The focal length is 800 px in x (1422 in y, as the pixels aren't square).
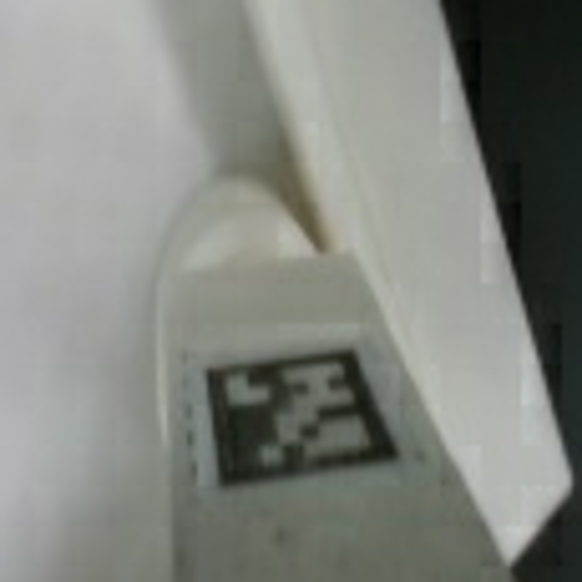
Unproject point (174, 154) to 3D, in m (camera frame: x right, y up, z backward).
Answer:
(-0.023, 0.015, -0.157)

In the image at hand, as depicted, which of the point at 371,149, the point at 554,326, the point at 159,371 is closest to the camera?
the point at 371,149

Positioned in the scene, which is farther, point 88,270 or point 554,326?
point 554,326

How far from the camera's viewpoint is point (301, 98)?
134 millimetres

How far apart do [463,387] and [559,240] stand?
4.6 centimetres

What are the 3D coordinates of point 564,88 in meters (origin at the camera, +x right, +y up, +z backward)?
(0.059, 0.024, -0.174)

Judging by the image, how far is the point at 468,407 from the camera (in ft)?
0.481

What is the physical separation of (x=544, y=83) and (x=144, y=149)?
0.279 feet

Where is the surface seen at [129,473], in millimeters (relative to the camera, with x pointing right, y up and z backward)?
(-33, -21, -162)

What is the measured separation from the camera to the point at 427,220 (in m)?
0.141

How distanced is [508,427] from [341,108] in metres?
0.047

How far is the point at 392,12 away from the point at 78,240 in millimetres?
65

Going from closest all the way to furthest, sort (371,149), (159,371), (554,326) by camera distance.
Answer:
1. (371,149)
2. (159,371)
3. (554,326)

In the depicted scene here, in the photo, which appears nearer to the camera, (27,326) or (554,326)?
(27,326)

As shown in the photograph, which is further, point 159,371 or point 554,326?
point 554,326

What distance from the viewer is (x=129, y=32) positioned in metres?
0.152

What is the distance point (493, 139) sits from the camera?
0.172m

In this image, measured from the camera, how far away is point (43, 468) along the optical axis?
0.159 metres

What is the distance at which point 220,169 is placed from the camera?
0.520ft

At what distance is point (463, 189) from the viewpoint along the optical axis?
14.2 centimetres

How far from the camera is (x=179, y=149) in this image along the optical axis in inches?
6.17

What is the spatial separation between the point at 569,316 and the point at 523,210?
0.061ft

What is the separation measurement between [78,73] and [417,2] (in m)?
0.063
